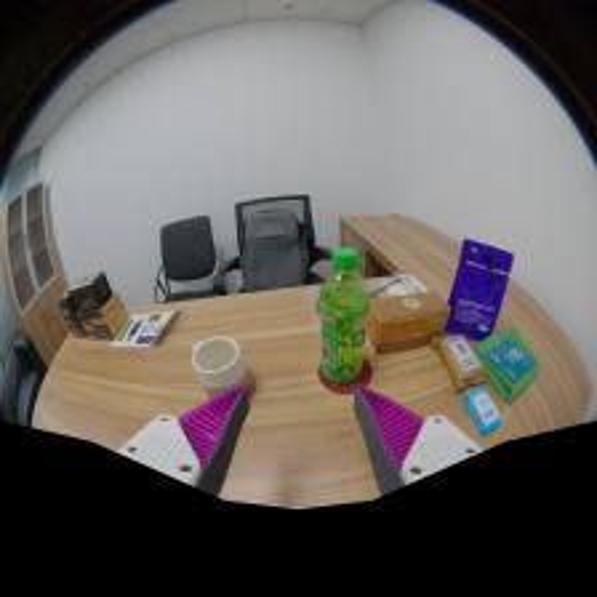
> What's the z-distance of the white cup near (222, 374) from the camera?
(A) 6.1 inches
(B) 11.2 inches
B
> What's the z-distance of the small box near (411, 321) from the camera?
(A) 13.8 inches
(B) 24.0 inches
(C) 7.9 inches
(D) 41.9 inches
A
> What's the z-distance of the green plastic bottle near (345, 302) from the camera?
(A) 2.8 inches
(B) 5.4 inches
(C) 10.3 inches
C
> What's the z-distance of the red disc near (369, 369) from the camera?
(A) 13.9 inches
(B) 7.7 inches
A
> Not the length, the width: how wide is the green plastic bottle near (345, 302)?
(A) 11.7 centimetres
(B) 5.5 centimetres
B
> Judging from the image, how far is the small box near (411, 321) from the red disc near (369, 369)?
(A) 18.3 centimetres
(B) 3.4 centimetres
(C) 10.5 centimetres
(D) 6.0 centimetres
C
